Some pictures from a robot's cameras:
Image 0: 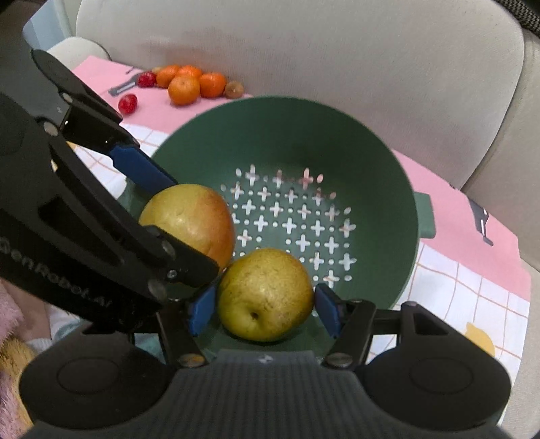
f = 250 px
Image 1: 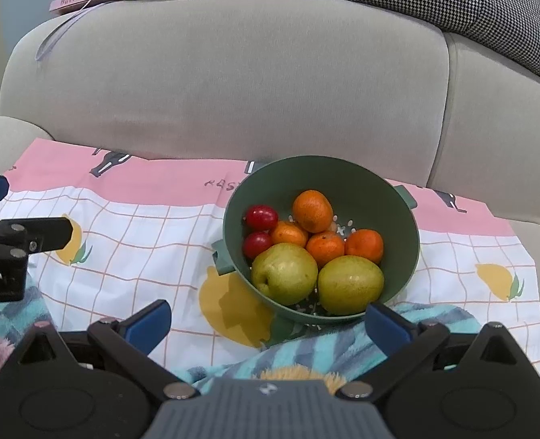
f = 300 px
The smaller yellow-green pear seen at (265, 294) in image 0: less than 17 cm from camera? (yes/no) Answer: Yes
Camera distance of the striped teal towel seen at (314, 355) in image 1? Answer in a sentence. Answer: Looking through the camera, the striped teal towel seen at (314, 355) in image 1 is about 20.9 cm away.
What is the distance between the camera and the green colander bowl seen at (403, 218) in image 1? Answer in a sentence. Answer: From where the picture was taken, the green colander bowl seen at (403, 218) in image 1 is about 29.2 cm away.
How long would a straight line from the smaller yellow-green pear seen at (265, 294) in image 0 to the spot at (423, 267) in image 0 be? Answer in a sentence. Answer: distance from the smaller yellow-green pear seen at (265, 294) in image 0 to the spot at (423, 267) in image 0 is roughly 17.2 cm
